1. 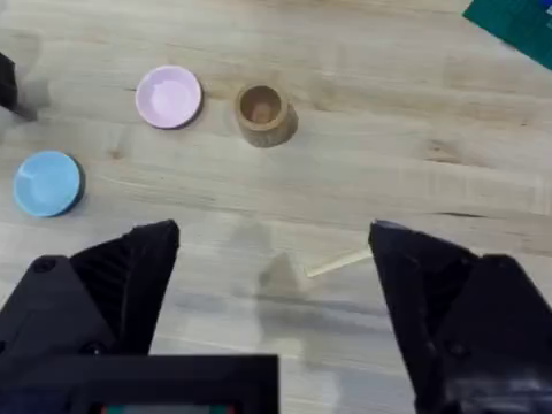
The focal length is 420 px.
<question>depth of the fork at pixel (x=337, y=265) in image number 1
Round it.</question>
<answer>46 centimeters</answer>
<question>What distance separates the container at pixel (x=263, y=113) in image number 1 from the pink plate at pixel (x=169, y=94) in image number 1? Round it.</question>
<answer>12 centimeters</answer>
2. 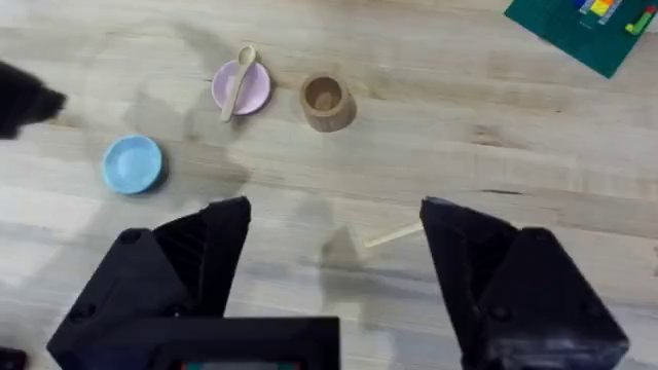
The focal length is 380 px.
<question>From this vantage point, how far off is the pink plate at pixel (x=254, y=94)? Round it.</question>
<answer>50 centimeters</answer>
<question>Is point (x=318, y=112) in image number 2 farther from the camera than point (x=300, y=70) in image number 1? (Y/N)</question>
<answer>N</answer>
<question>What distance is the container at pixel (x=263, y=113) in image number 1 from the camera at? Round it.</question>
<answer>47 centimeters</answer>
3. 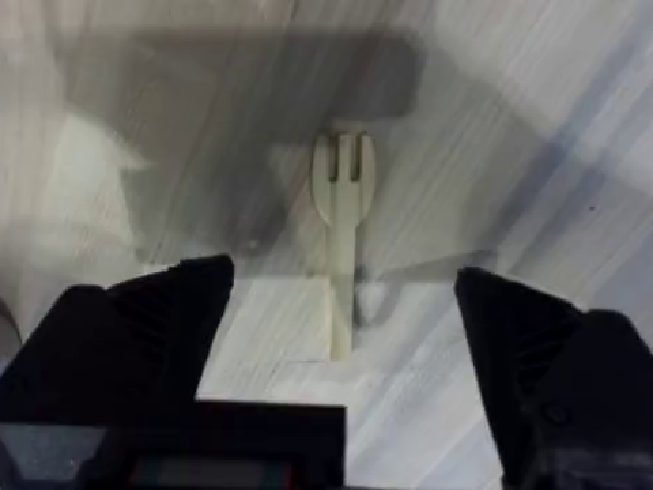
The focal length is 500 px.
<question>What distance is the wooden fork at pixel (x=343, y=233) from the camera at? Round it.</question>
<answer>21 centimeters</answer>
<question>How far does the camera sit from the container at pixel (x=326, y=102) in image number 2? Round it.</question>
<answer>48 centimeters</answer>
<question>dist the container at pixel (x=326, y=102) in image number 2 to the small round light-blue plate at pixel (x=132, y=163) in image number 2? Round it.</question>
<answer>27 centimeters</answer>
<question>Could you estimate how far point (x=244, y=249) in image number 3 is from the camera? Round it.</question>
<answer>21 centimeters</answer>
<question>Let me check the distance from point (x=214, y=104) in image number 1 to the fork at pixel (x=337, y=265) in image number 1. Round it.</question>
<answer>24 centimeters</answer>
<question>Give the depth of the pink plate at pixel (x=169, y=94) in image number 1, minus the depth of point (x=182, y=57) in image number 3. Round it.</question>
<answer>33 centimeters</answer>
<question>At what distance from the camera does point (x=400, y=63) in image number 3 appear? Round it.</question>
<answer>18 centimeters</answer>
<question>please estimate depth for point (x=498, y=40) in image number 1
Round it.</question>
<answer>50 centimeters</answer>
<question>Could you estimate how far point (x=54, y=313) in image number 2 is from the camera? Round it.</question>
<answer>47 centimeters</answer>
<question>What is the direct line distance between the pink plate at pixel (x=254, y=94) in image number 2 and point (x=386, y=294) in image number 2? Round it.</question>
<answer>31 centimeters</answer>
